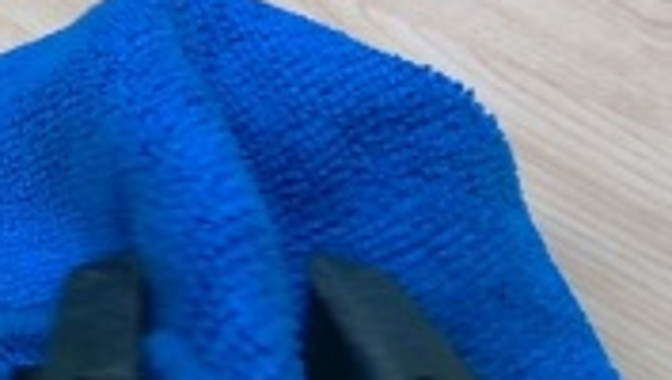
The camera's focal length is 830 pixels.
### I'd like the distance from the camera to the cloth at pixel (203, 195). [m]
approx. 0.096 meters

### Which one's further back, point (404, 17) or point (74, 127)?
point (404, 17)

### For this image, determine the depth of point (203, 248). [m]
approx. 0.094 meters

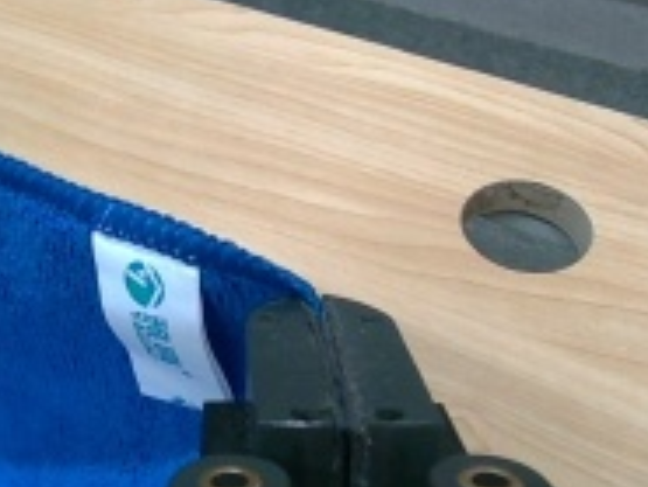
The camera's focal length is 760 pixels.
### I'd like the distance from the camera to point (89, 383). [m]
approx. 0.182 meters

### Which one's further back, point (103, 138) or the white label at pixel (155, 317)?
point (103, 138)

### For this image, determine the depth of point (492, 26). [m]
approx. 1.448 meters

